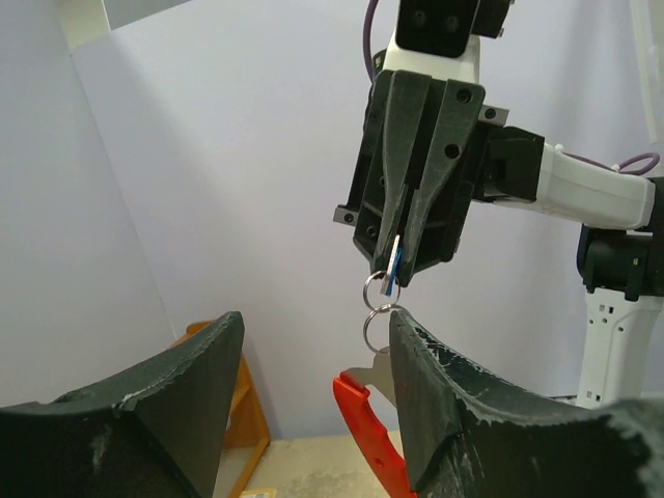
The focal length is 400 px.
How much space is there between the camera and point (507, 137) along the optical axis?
33.5 centimetres

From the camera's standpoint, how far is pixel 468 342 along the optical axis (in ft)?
2.619

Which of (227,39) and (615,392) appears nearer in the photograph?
(615,392)

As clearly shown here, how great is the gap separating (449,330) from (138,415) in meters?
0.788

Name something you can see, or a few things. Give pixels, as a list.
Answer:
- red fob (368,436)

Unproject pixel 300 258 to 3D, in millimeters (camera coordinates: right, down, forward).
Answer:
(-76, 13, 834)

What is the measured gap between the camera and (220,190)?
835 millimetres

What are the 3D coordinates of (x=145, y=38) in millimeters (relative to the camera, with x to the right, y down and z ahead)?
(-381, -425, 794)

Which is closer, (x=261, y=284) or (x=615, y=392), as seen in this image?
(x=615, y=392)

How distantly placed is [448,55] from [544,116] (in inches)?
22.77

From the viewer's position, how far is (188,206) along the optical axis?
2.822 ft

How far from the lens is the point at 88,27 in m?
1.090

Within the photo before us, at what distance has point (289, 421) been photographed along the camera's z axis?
0.932 m

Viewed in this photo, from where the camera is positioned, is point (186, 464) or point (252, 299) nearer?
point (186, 464)

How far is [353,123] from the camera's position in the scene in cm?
75.1

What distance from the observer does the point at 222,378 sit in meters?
0.118

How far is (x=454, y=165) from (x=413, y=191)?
1.13 inches

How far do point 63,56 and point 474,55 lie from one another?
89.6 cm
